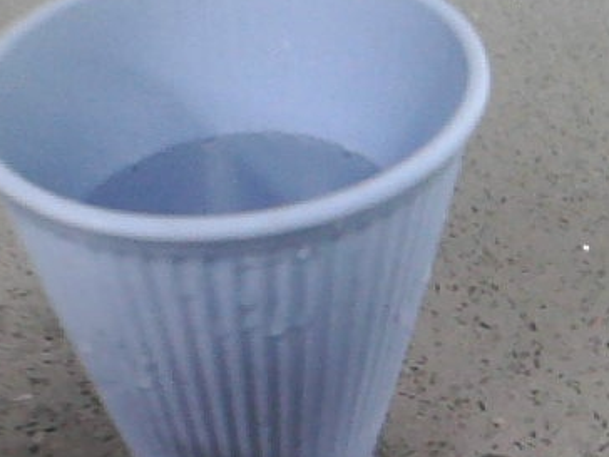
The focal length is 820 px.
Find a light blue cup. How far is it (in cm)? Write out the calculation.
Location: (238, 340)
Endpoints: (65, 330), (485, 102)
Size in pixels = sqrt((485 - 65)^2 + (330 - 102)^2) = 478 px
True size: about 7.4 cm
Distance = focal length * true size / size in pixels = 820 * 7.4 / 478 = 12.7 cm
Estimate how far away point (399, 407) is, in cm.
21.1
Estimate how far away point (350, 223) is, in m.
0.11
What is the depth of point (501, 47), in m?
0.33
